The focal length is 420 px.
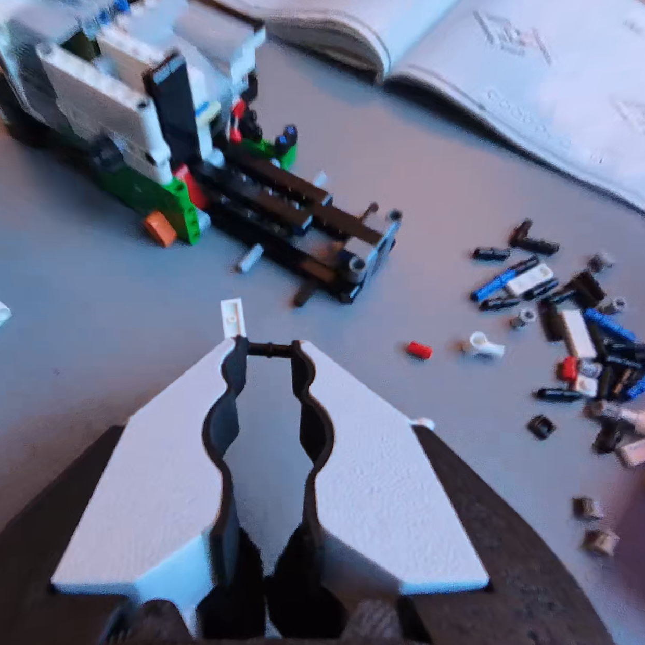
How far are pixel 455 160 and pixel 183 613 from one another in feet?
0.84

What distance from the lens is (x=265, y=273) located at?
0.20 metres

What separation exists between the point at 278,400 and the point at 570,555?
0.409ft

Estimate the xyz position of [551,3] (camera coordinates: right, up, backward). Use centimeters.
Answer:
(14.2, 19.8, -32.6)

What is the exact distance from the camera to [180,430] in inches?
3.43

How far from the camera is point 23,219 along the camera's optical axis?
20.0 centimetres

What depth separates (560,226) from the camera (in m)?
0.24

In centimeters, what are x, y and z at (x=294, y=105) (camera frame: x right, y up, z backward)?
(-1.9, 12.2, -26.7)

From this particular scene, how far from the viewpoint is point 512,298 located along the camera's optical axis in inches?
8.23

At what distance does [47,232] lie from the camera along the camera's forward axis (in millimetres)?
198

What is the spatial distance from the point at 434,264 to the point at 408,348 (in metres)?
0.05

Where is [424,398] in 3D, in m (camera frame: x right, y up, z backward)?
(0.042, -0.034, -0.182)

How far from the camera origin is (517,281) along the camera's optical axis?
0.22 m

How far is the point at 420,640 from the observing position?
56 millimetres

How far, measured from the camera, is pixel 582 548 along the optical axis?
159 millimetres
